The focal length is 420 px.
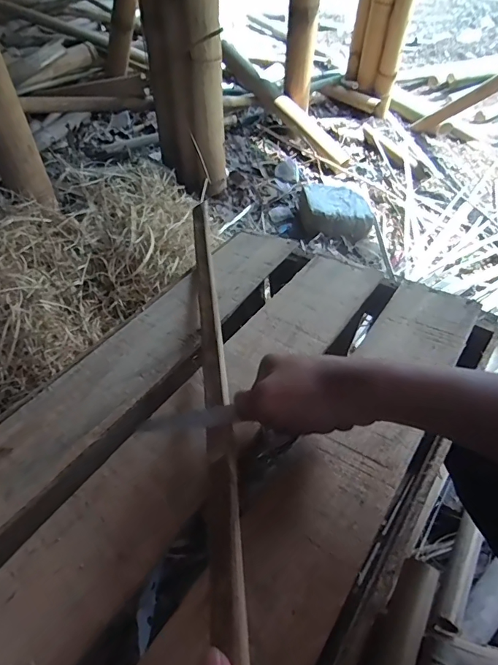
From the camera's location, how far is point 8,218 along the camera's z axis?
3.074 ft

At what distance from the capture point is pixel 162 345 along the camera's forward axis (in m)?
0.464

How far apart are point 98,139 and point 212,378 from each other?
151.2 centimetres

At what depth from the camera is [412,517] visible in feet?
1.097

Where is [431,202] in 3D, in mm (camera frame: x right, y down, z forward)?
(629, -447, 1457)

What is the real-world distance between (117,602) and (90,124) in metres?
1.739

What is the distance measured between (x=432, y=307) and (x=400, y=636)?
406mm

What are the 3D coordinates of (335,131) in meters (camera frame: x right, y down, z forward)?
(0.353, -0.819, 1.724)

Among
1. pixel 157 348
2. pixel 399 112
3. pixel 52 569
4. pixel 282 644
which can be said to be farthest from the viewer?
pixel 399 112

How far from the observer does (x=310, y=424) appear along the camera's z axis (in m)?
0.328

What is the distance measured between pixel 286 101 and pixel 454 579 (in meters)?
1.523

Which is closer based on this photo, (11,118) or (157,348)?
(157,348)

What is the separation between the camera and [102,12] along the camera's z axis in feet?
5.885

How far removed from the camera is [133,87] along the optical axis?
50.77 inches

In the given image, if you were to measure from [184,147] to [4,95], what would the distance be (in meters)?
0.518

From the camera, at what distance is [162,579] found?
50.1cm

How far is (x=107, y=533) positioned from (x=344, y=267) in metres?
0.403

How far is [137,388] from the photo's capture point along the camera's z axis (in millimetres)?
424

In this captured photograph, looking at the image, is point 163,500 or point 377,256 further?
point 377,256

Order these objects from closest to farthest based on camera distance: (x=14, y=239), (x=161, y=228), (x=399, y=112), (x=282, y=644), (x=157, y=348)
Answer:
(x=282, y=644), (x=157, y=348), (x=14, y=239), (x=161, y=228), (x=399, y=112)

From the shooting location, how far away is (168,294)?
1.739ft

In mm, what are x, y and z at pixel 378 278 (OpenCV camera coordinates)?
(163, -68, 531)

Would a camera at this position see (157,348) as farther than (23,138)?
No
